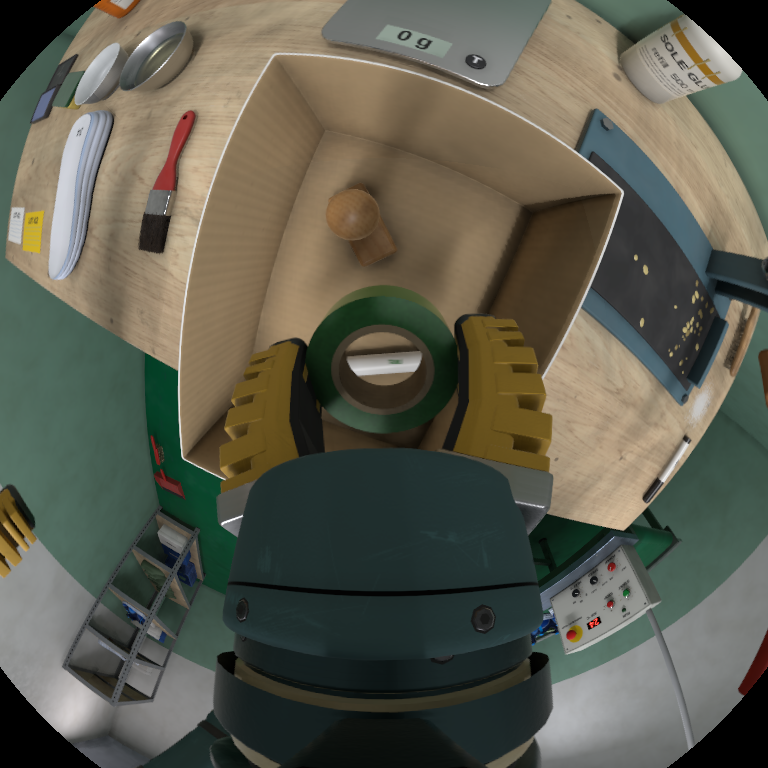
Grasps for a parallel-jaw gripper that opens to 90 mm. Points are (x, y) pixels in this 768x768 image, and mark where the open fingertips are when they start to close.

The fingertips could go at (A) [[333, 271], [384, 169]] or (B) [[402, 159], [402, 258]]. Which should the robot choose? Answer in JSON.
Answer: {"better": "A", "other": "slips"}

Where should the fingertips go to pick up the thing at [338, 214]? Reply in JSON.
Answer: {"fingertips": [[328, 248], [387, 191]]}

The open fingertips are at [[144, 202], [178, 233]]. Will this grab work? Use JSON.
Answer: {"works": true}

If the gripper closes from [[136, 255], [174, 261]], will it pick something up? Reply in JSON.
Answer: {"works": false, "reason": "slips"}

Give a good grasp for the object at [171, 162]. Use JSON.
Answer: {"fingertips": [[148, 188], [185, 196]]}

